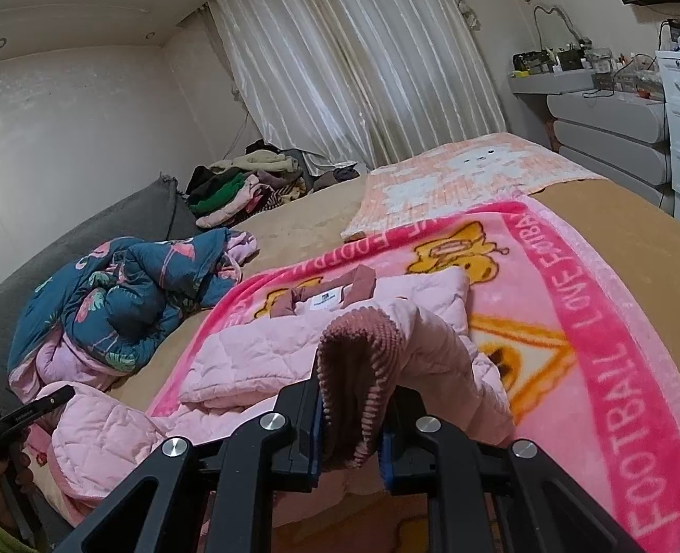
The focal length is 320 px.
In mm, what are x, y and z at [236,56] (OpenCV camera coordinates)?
(-984, -2048, 2349)

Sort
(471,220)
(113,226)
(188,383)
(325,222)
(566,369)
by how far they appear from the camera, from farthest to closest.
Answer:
1. (113,226)
2. (325,222)
3. (471,220)
4. (188,383)
5. (566,369)

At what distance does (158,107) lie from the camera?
2.381 meters

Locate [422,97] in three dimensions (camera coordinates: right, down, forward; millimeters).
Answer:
(694, -1547, 2377)

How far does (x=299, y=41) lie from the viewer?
7.348 ft

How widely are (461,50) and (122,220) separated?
2.905 m

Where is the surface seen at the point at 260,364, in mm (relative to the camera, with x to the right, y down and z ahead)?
(-119, 130, 455)

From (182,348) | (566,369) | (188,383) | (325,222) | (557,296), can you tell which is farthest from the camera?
(325,222)

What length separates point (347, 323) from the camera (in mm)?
84

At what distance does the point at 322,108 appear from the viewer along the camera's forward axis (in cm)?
256.5

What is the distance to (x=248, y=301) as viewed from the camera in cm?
87.2

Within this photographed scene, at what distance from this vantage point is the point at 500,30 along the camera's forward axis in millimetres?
1921

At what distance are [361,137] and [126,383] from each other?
8.231 ft

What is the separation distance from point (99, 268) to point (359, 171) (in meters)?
2.152

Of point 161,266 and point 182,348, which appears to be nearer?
point 182,348

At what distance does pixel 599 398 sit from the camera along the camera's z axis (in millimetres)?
237

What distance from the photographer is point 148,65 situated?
2.255m

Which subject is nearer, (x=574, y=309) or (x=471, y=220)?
(x=574, y=309)

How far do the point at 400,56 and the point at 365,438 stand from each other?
2.898 metres

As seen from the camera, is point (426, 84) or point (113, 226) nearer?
point (113, 226)

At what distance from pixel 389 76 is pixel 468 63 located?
70.3 centimetres

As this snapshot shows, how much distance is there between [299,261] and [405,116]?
6.890ft

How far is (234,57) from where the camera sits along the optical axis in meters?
2.355
